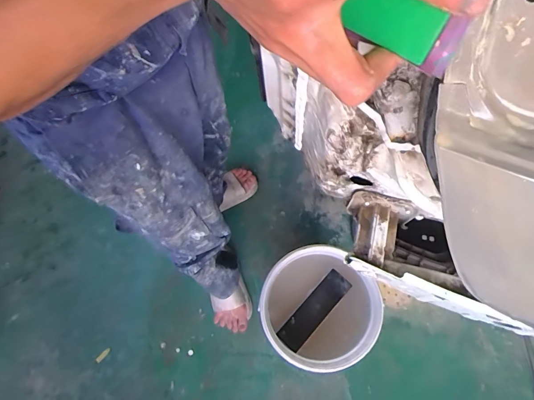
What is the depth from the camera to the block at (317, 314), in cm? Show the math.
Opposite edges: (342, 276), (284, 344)
Physical size across the line of sight ≈ 23.2 cm
Apparent size = √((342 − 284)² + (344 − 276)²) = 89 px
Focal length ≈ 340 px
Distance from the camera = focal length × physical size ÷ apparent size = 340 × 23.2 ÷ 89 = 88.6 cm
